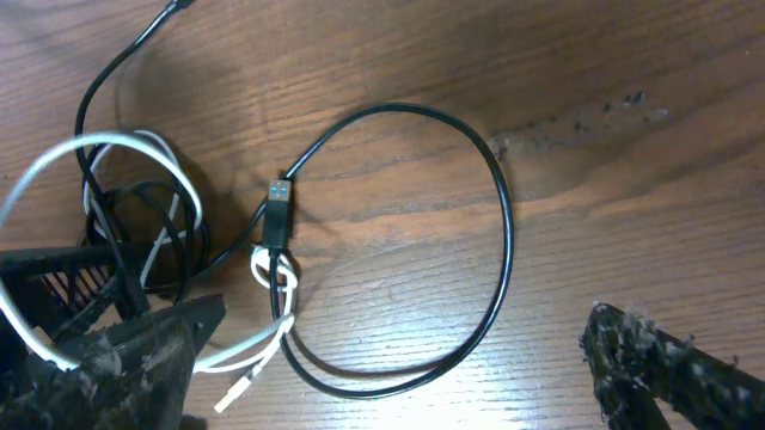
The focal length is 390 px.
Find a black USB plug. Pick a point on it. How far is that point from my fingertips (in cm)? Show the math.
Where the fingertips would meet: pixel (378, 355), depth ~ 9.5 cm
Black USB plug: pixel (277, 222), depth ~ 22.8 cm
Forward = object depth - fingertip depth = 22.8 - 9.5 = 13.3 cm
Right of the fingertips ~ -5.9 cm
Down from the fingertips ~ -2.9 cm
Total distance = sqrt(forward**2 + right**2 + down**2) = sqrt(13.3**2 + (-5.9)**2 + (-2.9)**2) = 14.8 cm
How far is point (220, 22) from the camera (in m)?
0.247
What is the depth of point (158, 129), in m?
0.261
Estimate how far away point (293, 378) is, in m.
0.235
